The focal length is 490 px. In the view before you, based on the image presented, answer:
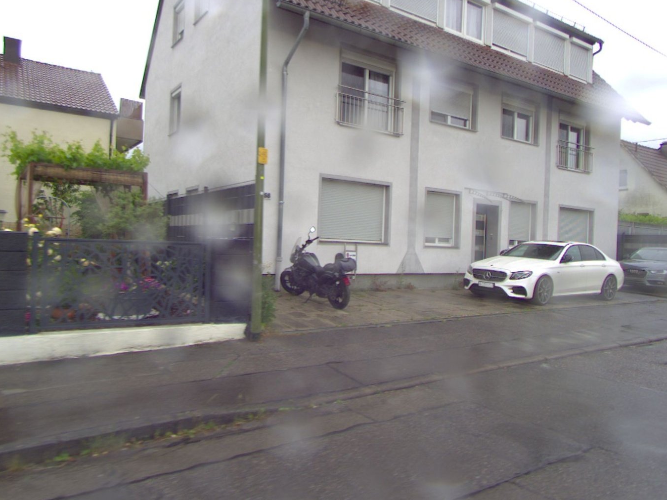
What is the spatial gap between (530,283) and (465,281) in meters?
1.44

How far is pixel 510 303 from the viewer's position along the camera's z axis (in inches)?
449

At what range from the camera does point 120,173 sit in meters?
9.72

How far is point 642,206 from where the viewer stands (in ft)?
97.3

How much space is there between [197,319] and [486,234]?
11.7m

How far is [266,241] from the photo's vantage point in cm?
1084

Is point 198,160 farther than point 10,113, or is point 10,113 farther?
point 10,113

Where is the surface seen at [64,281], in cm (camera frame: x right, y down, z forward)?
(-371, 42, 640)

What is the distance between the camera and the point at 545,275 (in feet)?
38.8

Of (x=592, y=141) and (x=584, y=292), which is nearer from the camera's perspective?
(x=584, y=292)

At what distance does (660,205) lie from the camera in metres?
28.9

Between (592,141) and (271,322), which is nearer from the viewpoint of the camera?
(271,322)

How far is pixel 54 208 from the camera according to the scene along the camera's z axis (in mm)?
19968

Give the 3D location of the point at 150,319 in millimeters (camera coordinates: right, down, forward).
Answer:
(-2354, 858, 6079)

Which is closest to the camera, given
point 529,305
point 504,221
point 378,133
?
point 529,305

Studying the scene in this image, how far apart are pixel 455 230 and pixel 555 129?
20.5ft

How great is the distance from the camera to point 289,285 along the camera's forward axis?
10.5 meters

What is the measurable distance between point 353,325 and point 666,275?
12687 mm

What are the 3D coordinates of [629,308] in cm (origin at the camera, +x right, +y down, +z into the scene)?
(667, 126, 1178)

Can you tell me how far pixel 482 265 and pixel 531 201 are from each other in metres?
5.95

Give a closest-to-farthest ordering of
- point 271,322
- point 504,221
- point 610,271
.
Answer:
point 271,322 < point 610,271 < point 504,221

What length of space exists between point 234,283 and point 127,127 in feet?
69.4

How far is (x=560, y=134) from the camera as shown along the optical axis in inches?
724
